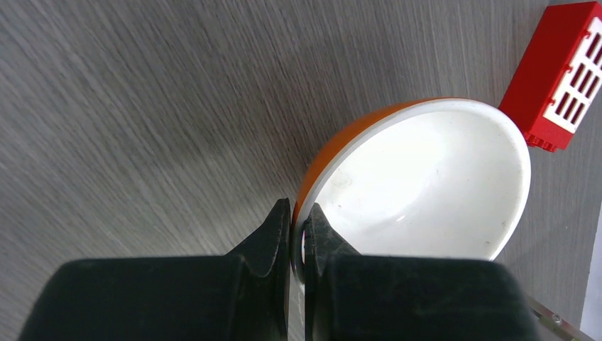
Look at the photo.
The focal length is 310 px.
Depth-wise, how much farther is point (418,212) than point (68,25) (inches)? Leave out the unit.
2.1
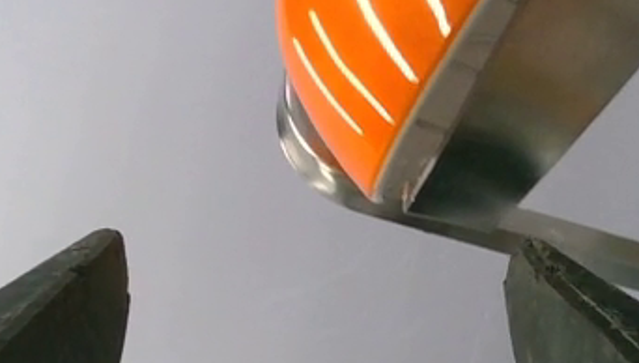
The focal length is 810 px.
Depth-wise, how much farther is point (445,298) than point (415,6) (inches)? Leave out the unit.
26.9
